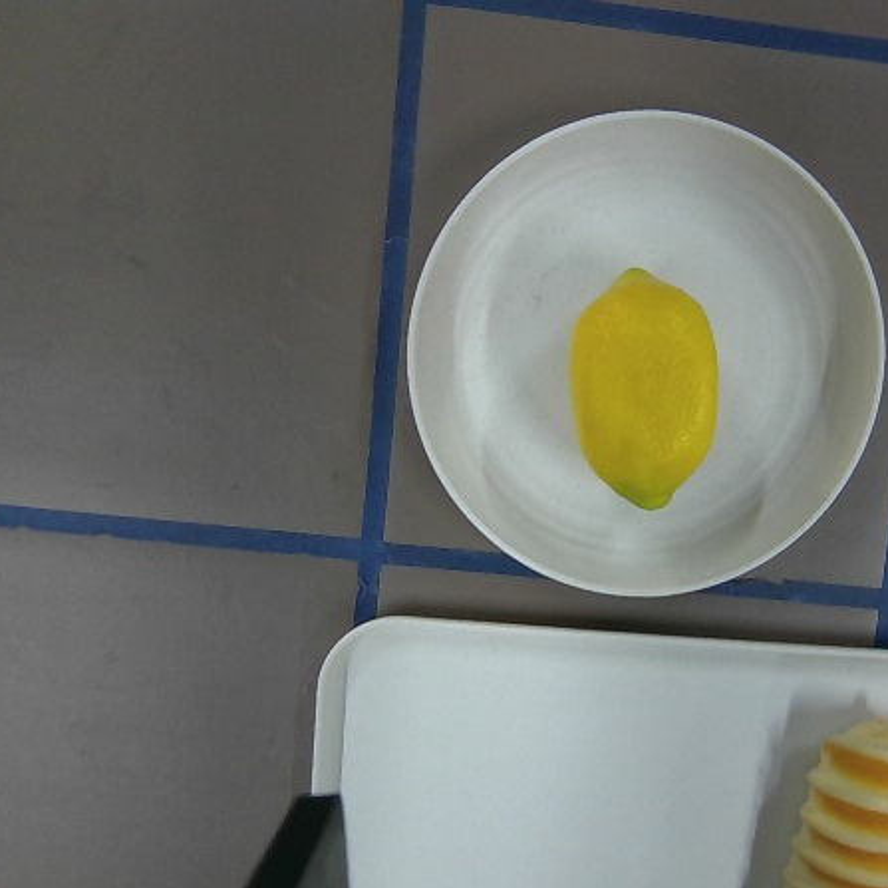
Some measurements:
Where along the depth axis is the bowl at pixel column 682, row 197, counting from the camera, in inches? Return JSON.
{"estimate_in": 15.4}

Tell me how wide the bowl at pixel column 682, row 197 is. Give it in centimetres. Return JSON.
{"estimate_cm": 19.6}

